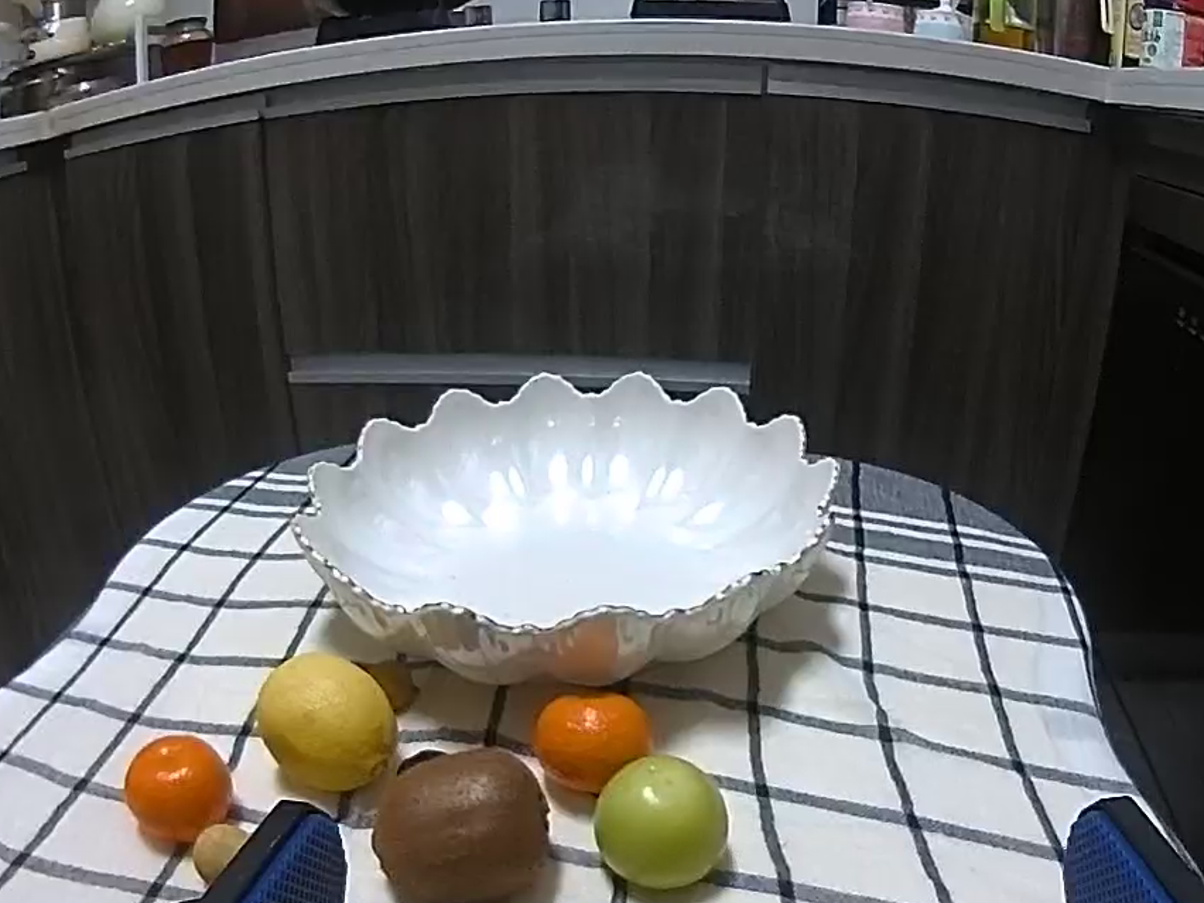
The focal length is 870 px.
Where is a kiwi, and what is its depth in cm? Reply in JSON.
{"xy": [462, 827], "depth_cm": 26.8}
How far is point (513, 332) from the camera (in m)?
1.002
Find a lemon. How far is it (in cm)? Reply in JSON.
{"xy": [325, 721], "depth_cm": 31.0}
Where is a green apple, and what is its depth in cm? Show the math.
Position in the image: (660, 820)
Endpoints: (592, 823), (728, 823)
Apparent size = 728 − 592 = 136 px
True size ≈ 4.7 cm
Depth = focal length × true size ÷ apparent size = 870 × 4.7 ÷ 136 = 30.1 cm
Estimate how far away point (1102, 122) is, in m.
0.823
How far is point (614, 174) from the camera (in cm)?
90.4
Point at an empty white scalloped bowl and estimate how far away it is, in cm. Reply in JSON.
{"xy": [573, 506], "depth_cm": 54.9}
